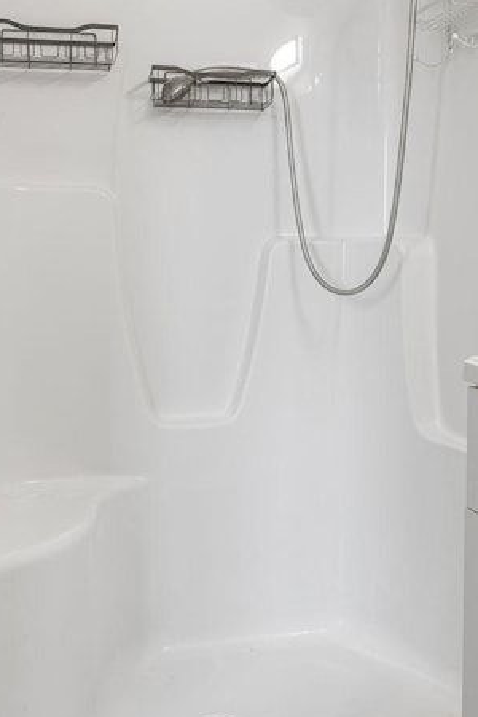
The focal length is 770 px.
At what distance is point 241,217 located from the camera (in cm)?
212

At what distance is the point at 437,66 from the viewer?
187 centimetres

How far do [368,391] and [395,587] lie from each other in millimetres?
510

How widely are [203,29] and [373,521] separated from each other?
1.42 meters

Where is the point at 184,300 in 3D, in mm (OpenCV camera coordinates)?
(-147, -166, 2112)

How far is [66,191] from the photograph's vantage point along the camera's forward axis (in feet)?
6.51

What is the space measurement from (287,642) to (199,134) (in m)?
1.38

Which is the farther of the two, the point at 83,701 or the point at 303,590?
the point at 303,590

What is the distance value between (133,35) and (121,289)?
68cm

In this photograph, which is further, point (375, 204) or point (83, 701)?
point (375, 204)

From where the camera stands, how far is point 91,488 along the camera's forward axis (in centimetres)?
201

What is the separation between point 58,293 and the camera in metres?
2.01

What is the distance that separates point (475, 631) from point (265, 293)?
1.18m

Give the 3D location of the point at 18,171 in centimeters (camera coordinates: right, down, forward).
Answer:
(-56, -49, 198)

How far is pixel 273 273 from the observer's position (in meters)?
2.13

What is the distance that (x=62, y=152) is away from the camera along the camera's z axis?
6.56ft

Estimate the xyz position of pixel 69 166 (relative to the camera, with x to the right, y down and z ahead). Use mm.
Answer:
(-442, -508, 2007)

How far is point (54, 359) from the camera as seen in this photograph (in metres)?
2.02

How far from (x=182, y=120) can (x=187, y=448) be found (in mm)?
886

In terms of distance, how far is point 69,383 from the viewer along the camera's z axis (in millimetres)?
2033

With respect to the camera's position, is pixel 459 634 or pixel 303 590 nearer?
pixel 459 634
